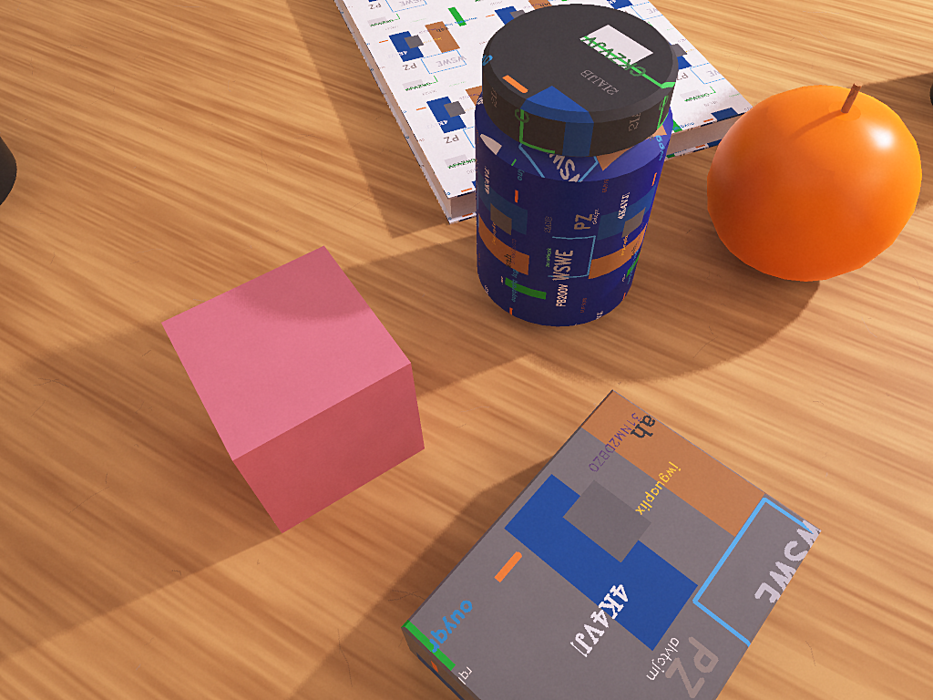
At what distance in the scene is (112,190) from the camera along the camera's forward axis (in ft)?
1.018

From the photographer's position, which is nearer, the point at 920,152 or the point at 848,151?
the point at 848,151

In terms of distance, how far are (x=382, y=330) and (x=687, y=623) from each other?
0.362ft

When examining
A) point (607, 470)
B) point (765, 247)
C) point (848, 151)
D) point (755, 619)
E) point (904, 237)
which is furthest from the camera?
point (904, 237)

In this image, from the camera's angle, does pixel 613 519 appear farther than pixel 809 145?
No

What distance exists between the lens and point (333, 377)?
0.627ft

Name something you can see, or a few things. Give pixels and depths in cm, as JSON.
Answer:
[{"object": "block", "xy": [301, 385], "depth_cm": 19.0}, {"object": "box", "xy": [613, 574], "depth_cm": 18.3}]

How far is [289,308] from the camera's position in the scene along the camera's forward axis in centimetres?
20.5

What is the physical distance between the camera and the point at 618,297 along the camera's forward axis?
256 millimetres

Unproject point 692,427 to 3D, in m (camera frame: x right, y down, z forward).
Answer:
(0.076, 0.026, 0.239)

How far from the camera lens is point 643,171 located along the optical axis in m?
0.205

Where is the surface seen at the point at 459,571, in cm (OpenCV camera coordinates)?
(-0.2, 5.8, 18.5)

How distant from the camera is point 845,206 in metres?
0.226

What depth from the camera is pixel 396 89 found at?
322 millimetres

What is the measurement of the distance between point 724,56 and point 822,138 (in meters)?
0.153

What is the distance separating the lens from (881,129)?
0.227 metres

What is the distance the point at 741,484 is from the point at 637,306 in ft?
0.296

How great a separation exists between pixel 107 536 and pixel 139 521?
0.033 ft
